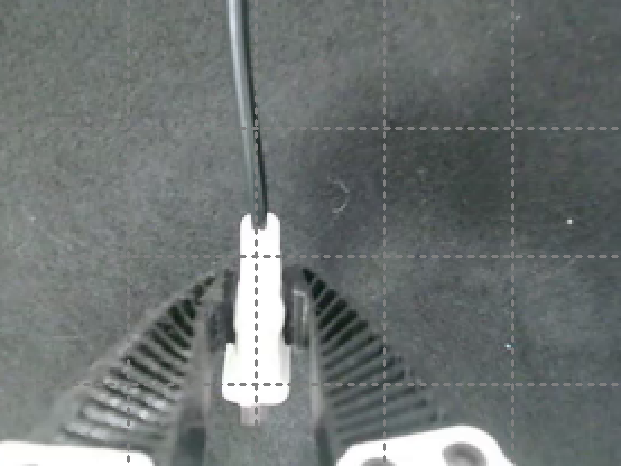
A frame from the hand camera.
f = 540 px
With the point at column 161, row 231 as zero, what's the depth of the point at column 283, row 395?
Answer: -41 mm
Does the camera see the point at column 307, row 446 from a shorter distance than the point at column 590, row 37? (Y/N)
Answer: N
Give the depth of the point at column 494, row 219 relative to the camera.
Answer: 147 mm
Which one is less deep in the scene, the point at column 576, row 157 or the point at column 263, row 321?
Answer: the point at column 263, row 321
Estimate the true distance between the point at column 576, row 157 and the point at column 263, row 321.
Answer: 91 mm
